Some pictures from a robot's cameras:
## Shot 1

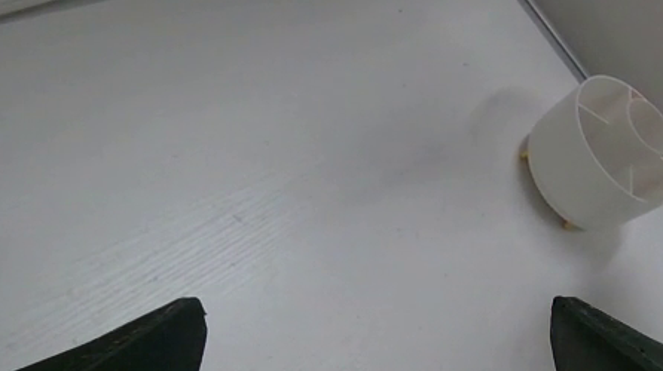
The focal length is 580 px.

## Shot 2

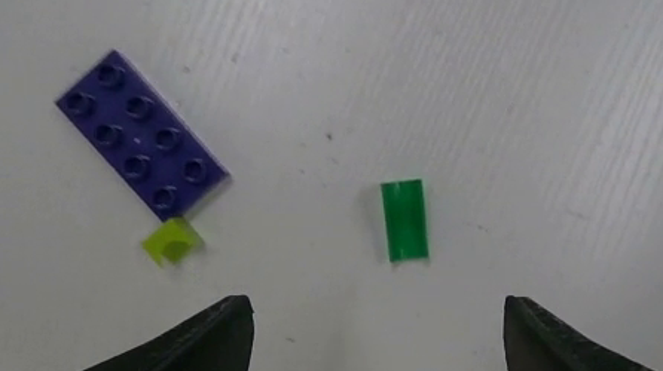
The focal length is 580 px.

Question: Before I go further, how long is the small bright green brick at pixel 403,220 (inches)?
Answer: Best guess, 1.3 inches.

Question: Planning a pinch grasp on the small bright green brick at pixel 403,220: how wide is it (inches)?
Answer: 0.6 inches wide.

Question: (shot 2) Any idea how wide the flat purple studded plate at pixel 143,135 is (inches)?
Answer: Approximately 1.2 inches.

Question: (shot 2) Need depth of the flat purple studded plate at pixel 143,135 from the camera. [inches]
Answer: 8.8 inches, roughly.

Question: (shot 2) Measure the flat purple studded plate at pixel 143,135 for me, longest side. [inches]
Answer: around 2.5 inches

